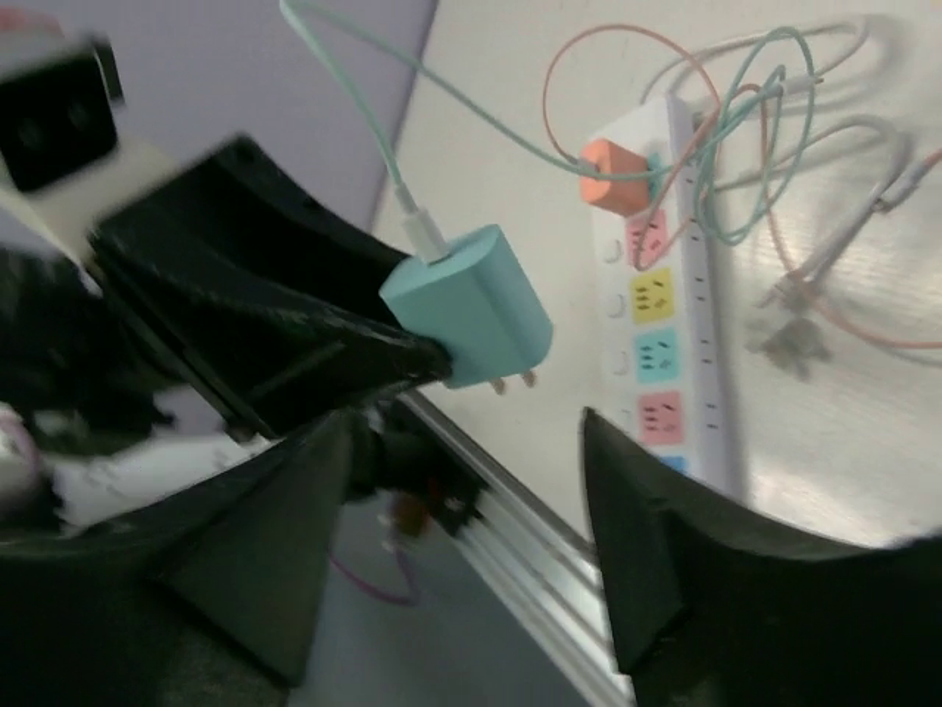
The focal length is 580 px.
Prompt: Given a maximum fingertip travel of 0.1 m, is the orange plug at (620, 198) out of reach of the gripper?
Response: yes

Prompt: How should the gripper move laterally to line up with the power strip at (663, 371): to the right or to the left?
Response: right

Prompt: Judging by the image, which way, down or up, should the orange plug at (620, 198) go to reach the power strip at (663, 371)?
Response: down

